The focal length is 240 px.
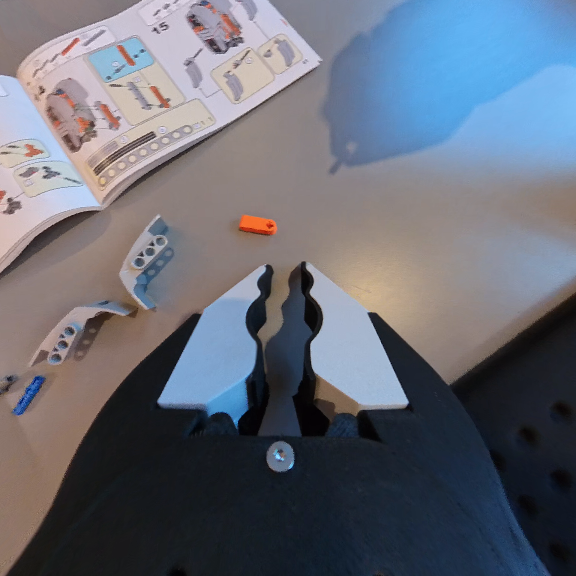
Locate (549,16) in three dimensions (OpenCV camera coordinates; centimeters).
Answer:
(18.6, -19.4, 17.2)

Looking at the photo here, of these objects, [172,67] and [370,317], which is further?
[172,67]

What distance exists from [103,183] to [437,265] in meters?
0.222

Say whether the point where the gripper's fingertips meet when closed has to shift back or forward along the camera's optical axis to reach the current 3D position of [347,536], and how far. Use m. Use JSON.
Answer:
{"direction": "back", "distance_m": 0.113}

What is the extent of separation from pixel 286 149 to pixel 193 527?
0.186 metres

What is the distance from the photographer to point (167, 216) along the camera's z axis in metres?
0.163

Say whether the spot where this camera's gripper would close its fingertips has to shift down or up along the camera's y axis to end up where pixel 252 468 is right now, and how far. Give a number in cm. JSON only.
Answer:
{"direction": "down", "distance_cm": 5.0}

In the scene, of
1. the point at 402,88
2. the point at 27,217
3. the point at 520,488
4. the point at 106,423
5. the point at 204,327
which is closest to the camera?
the point at 106,423

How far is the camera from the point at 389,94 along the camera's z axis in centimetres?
16.9

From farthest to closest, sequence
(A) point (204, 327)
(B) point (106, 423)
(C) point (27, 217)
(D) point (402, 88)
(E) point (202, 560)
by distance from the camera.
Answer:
(D) point (402, 88)
(C) point (27, 217)
(A) point (204, 327)
(B) point (106, 423)
(E) point (202, 560)

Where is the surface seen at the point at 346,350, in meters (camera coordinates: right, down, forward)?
(0.019, 0.020, 0.079)

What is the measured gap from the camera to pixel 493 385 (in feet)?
0.419

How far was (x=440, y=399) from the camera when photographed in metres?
0.064

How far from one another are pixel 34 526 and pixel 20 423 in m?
0.058

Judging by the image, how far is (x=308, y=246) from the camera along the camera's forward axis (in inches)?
6.20

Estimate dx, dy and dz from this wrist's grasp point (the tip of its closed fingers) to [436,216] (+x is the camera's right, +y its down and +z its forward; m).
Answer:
(0.097, -0.032, 0.004)

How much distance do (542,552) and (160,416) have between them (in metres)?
0.183

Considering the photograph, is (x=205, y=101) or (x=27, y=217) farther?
(x=205, y=101)

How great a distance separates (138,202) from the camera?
0.164m

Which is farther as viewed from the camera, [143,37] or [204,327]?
[143,37]

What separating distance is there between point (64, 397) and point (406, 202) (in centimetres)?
24.9

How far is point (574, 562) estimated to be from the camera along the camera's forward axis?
112 mm

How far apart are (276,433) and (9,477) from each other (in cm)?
16.1

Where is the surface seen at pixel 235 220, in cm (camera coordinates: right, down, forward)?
(-3.5, -4.5, 16.1)

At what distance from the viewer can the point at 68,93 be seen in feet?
0.546

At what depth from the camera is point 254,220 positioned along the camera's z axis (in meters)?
0.154

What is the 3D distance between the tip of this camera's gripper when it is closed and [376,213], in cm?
6.8
